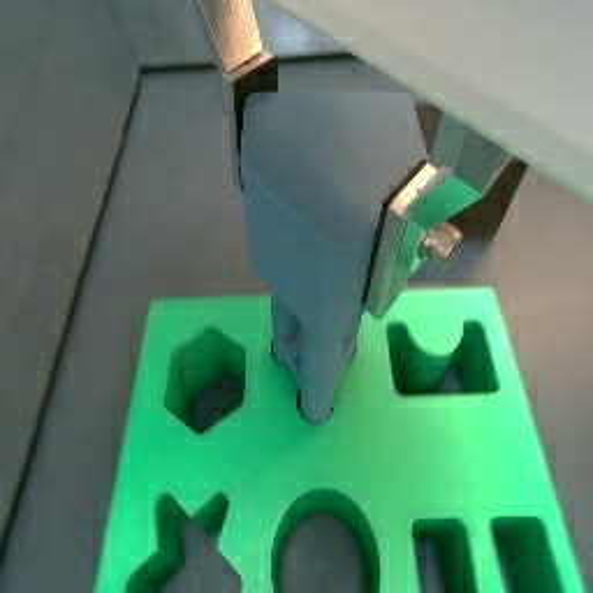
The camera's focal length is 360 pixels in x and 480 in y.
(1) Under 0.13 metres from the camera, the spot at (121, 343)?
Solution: nope
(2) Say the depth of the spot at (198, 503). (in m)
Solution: approximately 0.188 metres
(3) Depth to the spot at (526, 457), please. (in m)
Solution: approximately 0.189 metres
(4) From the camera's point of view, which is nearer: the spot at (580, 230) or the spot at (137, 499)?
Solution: the spot at (137, 499)
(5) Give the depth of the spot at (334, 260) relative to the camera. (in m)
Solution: approximately 0.134 metres
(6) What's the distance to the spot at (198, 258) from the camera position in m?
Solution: approximately 0.323 metres
